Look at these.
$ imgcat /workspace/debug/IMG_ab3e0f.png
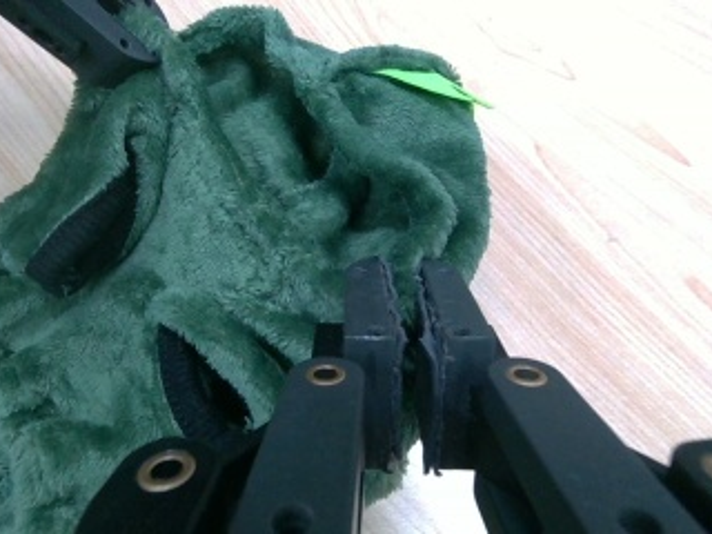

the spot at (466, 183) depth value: 0.134 m
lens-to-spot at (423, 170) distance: 0.119 m
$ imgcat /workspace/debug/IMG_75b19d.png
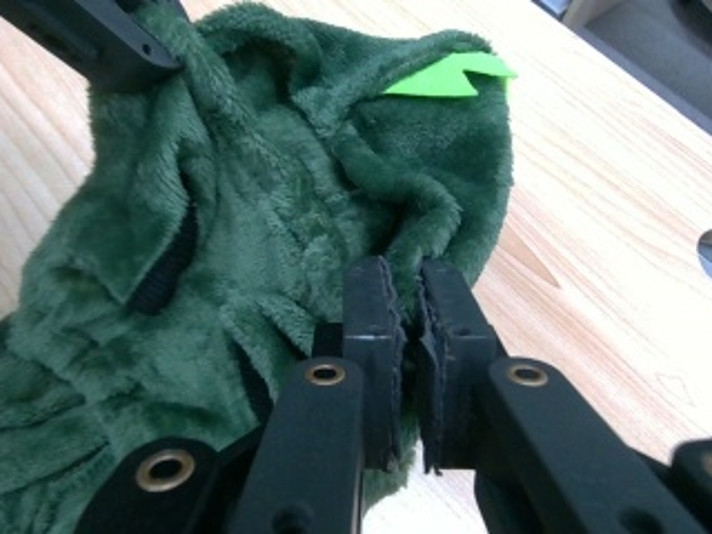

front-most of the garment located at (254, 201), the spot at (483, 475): the spot at (483, 475)
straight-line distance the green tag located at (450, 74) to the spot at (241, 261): 0.080 m
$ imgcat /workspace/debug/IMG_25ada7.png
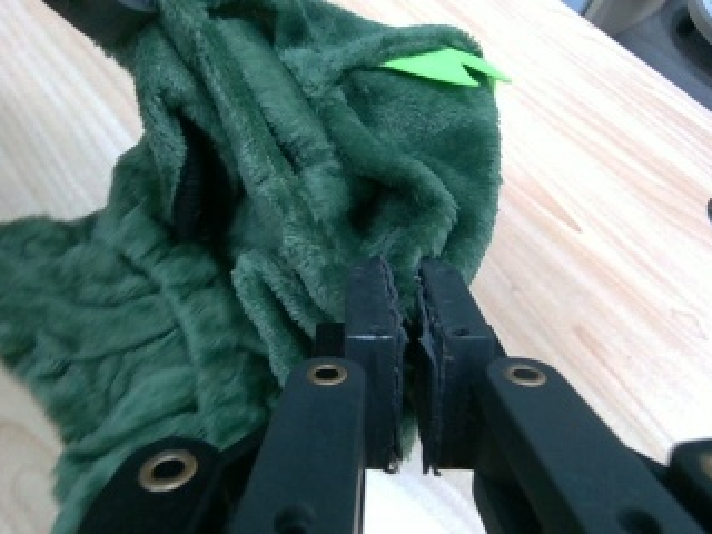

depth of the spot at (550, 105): 0.331 m
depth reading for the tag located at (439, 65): 0.134 m
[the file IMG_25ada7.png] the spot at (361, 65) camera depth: 0.136 m
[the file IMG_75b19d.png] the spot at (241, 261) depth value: 0.144 m
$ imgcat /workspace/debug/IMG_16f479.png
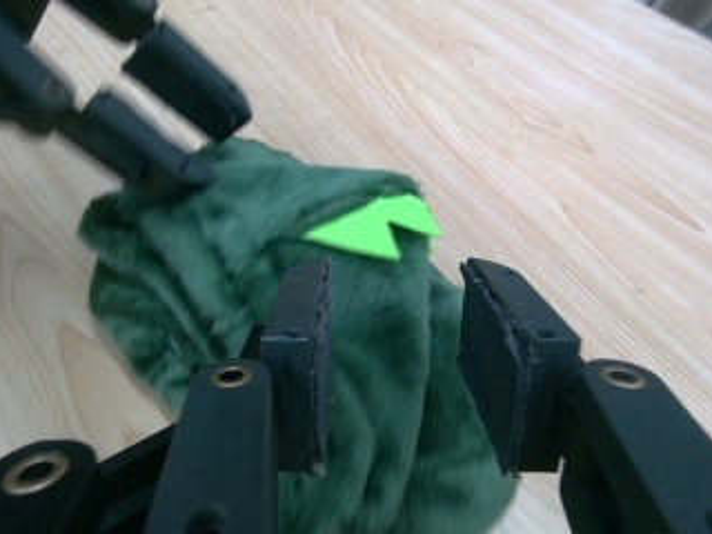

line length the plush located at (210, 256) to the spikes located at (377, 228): 0.054 m
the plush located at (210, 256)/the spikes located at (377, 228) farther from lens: the plush
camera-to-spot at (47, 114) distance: 0.132 m
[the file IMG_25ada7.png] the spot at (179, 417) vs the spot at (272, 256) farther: the spot at (179, 417)
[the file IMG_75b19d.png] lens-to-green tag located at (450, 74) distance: 0.133 m
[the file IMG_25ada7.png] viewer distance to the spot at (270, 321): 0.126 m
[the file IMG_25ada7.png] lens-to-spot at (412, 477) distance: 0.195 m
